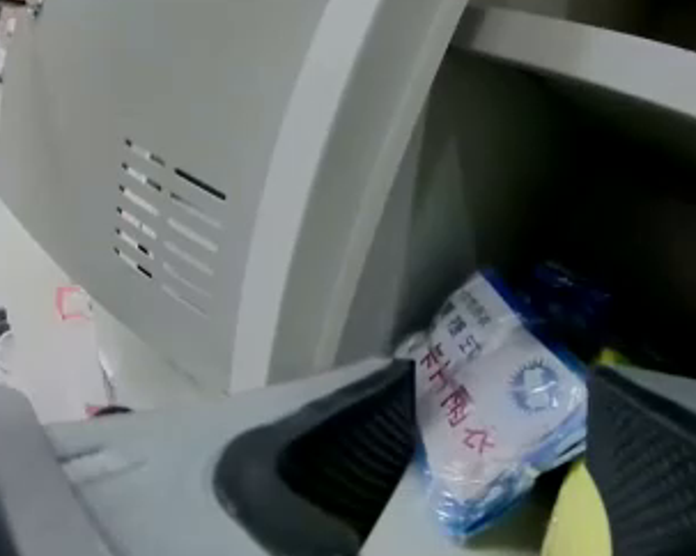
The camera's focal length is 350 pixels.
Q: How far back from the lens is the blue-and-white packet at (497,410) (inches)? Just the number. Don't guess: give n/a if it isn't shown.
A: 5.9
